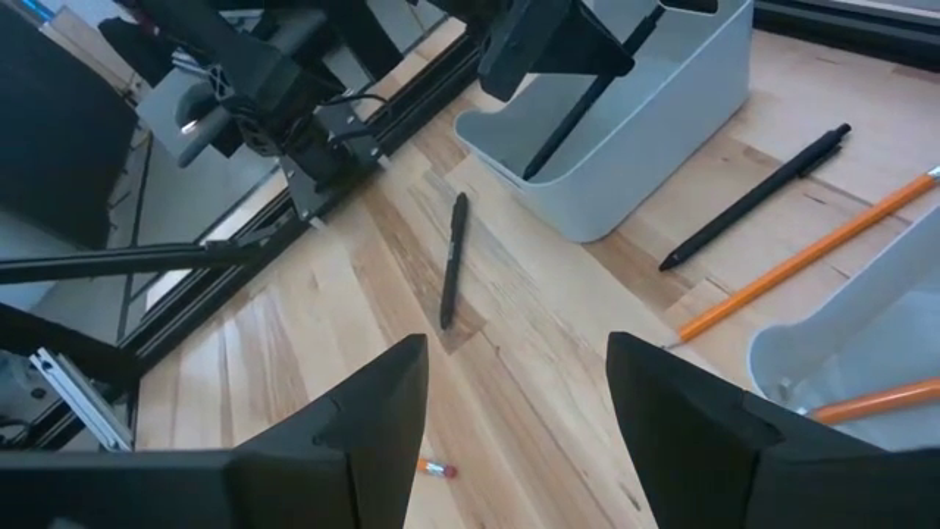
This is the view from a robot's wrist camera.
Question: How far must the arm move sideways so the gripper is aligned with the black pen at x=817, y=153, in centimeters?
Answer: Right: 20.6cm.

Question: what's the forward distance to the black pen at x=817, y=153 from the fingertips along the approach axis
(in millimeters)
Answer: Approx. 208mm.

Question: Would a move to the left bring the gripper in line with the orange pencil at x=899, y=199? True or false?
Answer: False.

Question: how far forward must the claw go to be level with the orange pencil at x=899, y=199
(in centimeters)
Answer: Approx. 16.2cm.

